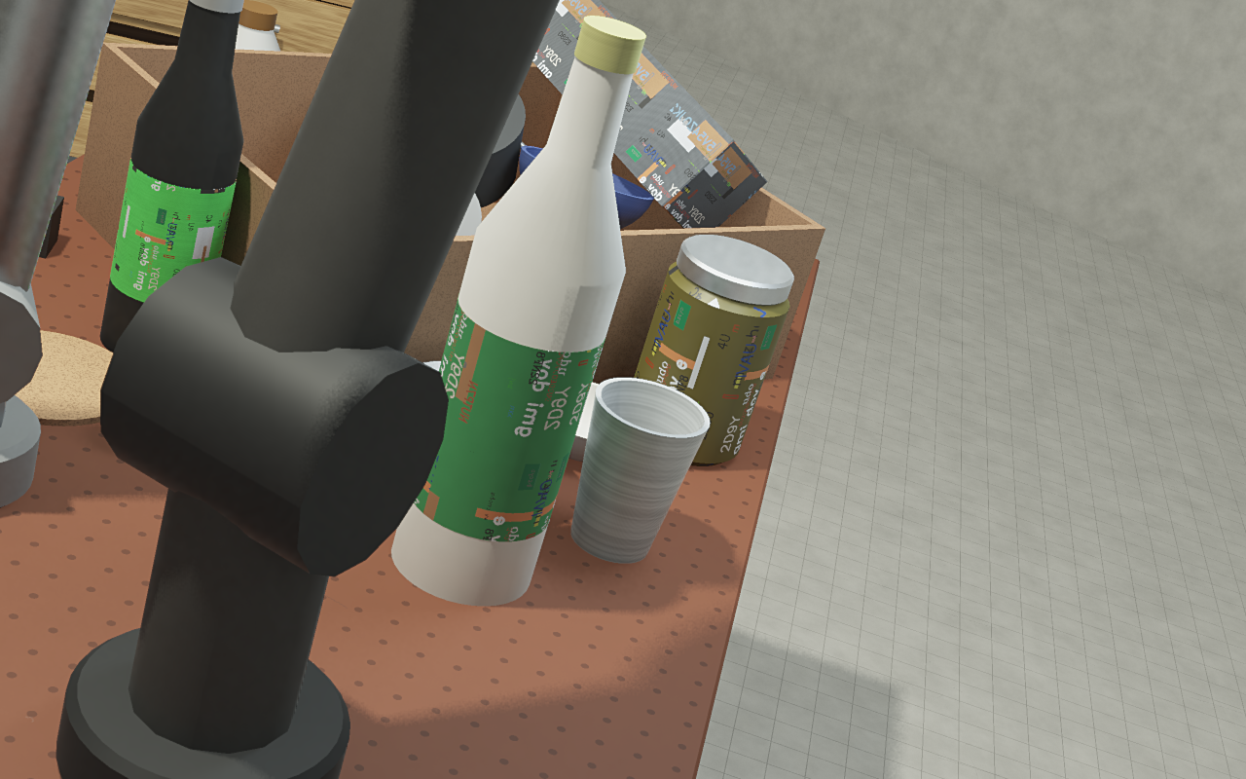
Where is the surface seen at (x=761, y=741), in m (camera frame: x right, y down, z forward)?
(0.155, 0.394, 2.004)

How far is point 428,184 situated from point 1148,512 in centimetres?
241.7

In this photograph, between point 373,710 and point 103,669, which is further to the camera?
point 373,710

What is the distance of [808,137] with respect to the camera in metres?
4.274

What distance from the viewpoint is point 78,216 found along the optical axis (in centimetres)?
120.8

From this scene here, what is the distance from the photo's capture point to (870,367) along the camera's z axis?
10.126 ft

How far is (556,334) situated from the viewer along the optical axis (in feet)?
2.815

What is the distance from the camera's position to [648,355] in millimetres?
1123

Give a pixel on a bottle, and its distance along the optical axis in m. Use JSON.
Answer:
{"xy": [526, 344], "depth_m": 0.859}

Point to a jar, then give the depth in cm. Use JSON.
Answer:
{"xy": [717, 334], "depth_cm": 108.9}

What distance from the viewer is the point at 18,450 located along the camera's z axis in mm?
872

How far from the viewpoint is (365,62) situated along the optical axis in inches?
25.17

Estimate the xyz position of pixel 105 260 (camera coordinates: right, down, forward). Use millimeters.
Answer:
(-335, -84, 1161)

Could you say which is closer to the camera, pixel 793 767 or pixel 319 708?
pixel 319 708

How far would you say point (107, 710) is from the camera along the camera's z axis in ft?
2.355

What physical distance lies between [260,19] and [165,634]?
741 mm

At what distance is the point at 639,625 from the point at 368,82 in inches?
15.88

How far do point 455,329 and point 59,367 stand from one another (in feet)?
0.887

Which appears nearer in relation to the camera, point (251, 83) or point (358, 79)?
point (358, 79)
